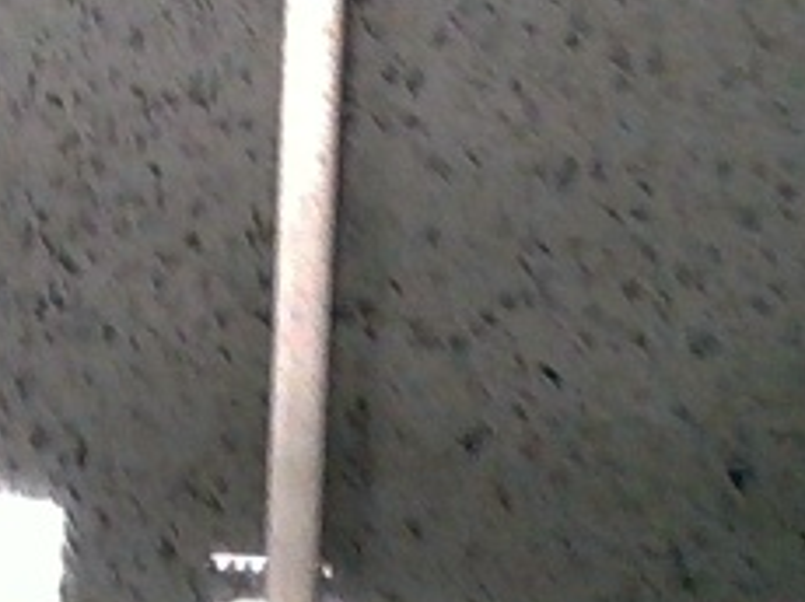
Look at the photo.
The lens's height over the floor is 0.156m.
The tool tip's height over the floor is 0.056m.
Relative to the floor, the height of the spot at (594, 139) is 0.000m.
